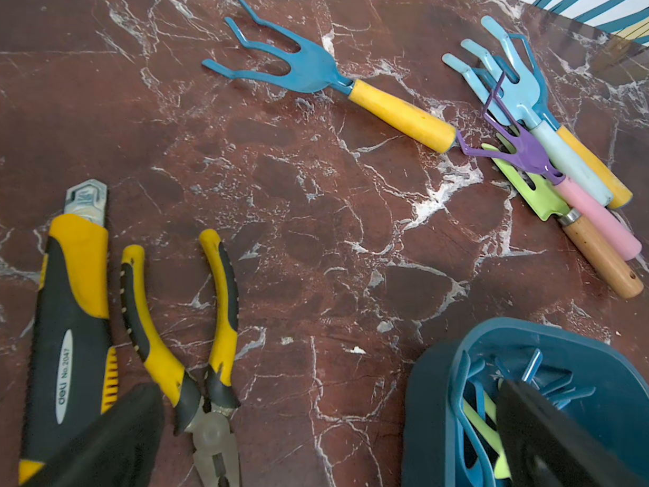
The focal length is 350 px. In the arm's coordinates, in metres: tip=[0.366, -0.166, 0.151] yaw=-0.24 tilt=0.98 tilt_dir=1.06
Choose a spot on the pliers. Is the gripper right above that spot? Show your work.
Pliers: pixel (201, 406)
Spot straight below the gripper: (242, 388)
Error right in the image ≈ -0.023 m
Error up in the image ≈ -0.008 m
Image right, in the arm's axes = (cos(yaw), sin(yaw)) = (cos(-0.24), sin(-0.24)) = (0.971, -0.238)
Image up, in the arm's axes = (-sin(yaw), cos(yaw)) = (0.238, 0.971)
Move = error right × image right + error up × image up = -0.023 × (0.971, -0.238) + (-0.008) × (0.238, 0.971) = (-0.024, -0.002) m
Target = tip + move = (0.366, -0.166) + (-0.024, -0.002) = (0.342, -0.168) m
Length of the move = √((-0.024)² + (-0.002)²) = 0.024 m
Lined up (within 0.02 m)? 0.024 ≥ 0.02, so no
